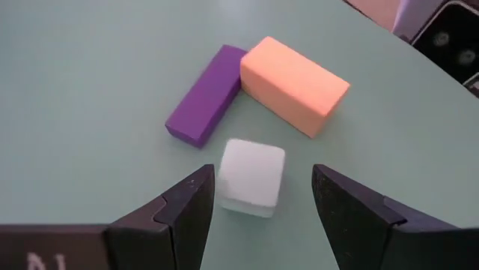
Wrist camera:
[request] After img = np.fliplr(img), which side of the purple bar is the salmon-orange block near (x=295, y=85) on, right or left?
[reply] Left
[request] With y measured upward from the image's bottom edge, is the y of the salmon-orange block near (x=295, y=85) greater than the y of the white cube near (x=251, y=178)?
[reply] Yes
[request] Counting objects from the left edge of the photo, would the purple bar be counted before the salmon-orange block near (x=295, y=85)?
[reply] Yes
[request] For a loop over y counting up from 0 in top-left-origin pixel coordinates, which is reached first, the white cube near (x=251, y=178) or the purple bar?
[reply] The purple bar
